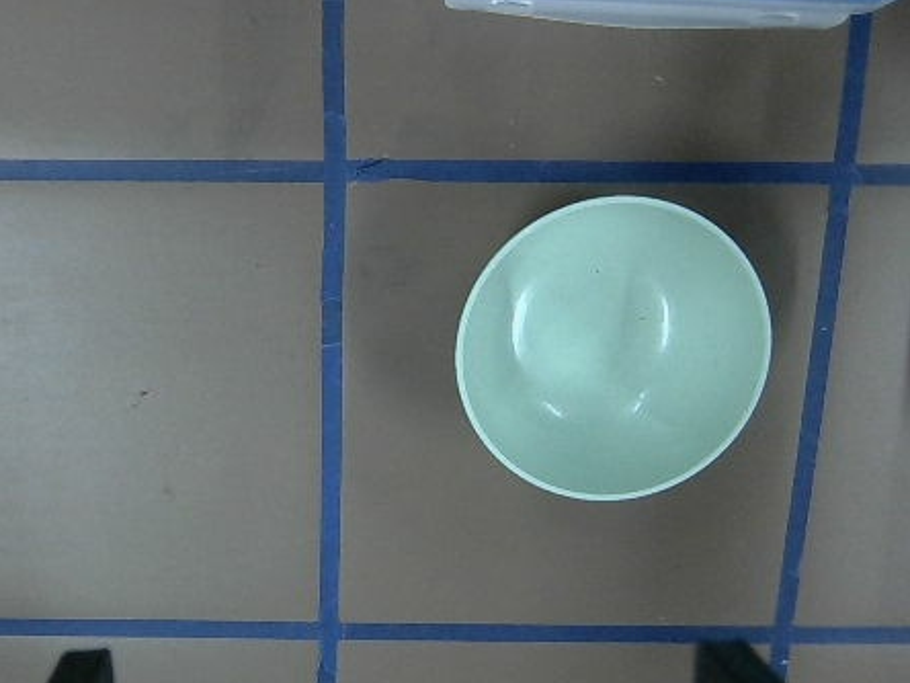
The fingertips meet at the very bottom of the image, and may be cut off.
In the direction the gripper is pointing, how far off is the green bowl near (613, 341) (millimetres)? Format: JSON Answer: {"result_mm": 301}
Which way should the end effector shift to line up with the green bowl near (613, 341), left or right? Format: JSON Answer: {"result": "right"}
